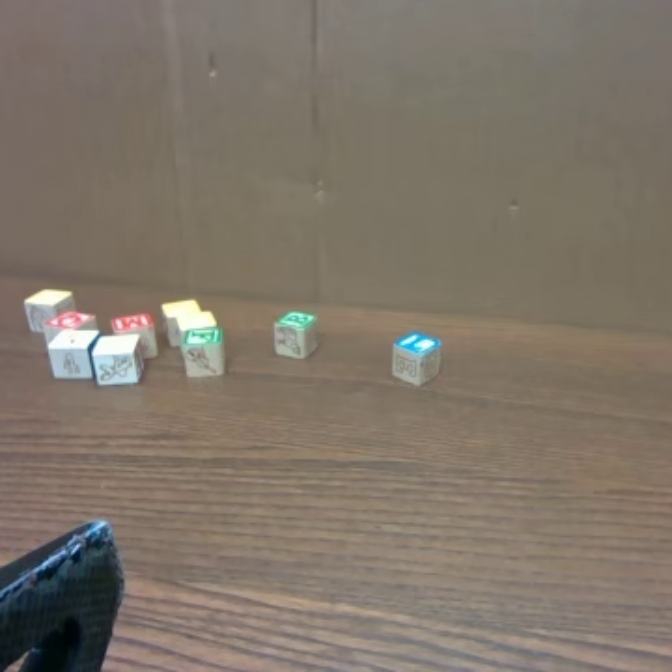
Operator: Say whether the arm needs to shift left or right to align with the green block at (x=299, y=320). Reply in plain English.
Robot: Left for the green block at (x=299, y=320).
Operator: Checking: how far is the cube at (x=417, y=348) from my camera right now? Reply in plain English.
Robot: About 49.3 centimetres.
Operator: How far must the end effector move forward until its tips are level with the green block at (x=299, y=320)? Reply in plain English.
Robot: 41.4 centimetres forward.
